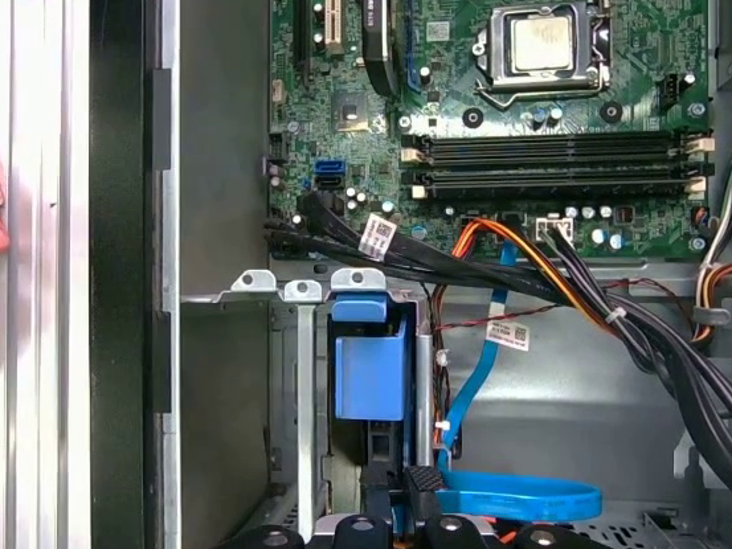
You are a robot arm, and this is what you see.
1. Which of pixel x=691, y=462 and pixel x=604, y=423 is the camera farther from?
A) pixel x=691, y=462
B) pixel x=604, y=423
B)
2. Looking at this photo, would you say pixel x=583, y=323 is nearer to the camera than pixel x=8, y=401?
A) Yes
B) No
A)
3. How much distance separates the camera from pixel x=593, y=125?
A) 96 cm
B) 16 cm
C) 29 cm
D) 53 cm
C)
